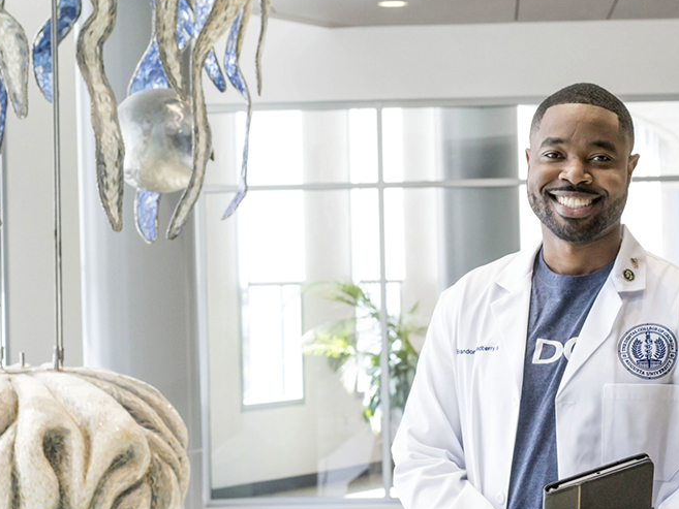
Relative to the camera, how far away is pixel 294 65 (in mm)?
6953

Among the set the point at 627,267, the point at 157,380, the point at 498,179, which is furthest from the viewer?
the point at 498,179

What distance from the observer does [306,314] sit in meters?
7.16

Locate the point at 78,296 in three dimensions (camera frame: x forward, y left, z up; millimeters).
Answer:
(6700, 1893, -307)

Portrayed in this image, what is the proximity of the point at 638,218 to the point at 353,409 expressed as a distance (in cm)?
259

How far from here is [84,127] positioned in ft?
19.1

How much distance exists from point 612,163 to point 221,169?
229 inches

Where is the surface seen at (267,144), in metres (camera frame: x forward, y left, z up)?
(7.06, 0.55, 0.84)

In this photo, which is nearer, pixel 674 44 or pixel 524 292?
pixel 524 292

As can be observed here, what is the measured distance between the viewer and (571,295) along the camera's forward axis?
5.05 feet

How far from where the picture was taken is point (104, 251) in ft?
18.6

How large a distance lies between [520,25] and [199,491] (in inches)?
161

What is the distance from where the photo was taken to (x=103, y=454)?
5.13 feet

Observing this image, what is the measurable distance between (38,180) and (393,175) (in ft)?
8.57

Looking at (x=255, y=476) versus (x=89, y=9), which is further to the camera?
(x=255, y=476)

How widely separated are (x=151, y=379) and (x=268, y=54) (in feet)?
8.61

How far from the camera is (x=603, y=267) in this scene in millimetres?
1523

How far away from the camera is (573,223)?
1.42m

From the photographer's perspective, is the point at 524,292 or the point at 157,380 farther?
the point at 157,380

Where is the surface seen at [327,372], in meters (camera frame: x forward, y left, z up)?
(7.16, 0.10, -0.91)

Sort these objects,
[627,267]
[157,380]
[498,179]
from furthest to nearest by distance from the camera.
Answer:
[498,179], [157,380], [627,267]

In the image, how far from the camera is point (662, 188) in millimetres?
6886

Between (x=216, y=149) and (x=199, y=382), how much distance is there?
178cm
